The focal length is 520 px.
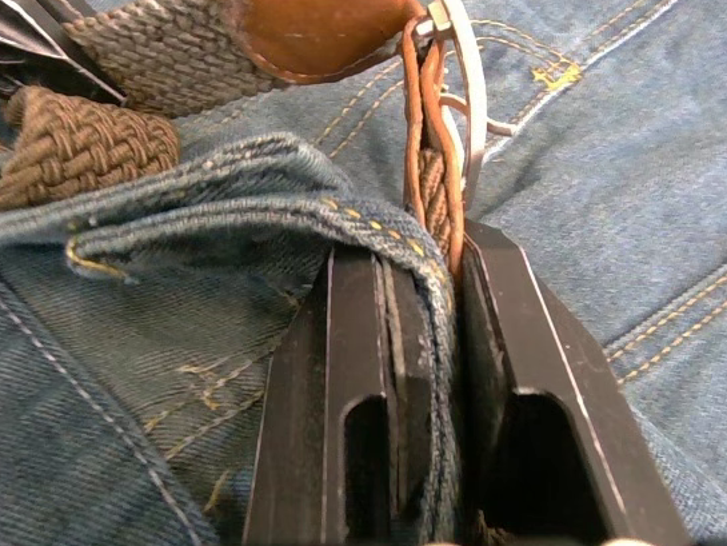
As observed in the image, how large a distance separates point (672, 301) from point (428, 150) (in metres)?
0.073

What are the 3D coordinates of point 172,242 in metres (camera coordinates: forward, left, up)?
(0.082, 0.030, 0.005)

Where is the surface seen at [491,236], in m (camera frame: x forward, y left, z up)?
(0.078, -0.019, 0.005)

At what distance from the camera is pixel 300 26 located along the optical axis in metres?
0.096

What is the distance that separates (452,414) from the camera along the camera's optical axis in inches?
2.62

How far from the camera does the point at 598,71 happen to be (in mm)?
153

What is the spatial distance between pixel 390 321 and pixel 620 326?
70mm

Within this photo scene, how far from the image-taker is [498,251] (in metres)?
0.074

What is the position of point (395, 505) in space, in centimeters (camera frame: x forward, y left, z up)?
(6.1, -0.4, -2.7)

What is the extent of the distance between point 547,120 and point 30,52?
0.123 metres

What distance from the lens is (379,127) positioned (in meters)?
0.136

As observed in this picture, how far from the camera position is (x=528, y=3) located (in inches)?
6.43

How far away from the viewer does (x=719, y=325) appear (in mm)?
115

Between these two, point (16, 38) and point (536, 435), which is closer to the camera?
point (536, 435)

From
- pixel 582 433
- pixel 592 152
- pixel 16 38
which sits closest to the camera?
pixel 582 433

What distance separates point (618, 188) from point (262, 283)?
0.092m

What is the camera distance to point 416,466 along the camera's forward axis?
6.2 centimetres

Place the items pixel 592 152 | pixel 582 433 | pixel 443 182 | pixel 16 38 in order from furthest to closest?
1. pixel 592 152
2. pixel 16 38
3. pixel 443 182
4. pixel 582 433

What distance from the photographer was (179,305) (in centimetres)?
10.3

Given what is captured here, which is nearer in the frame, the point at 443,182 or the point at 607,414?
the point at 607,414

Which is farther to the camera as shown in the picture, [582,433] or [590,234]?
[590,234]

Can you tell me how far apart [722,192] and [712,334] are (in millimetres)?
41

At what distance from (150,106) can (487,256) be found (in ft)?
0.292
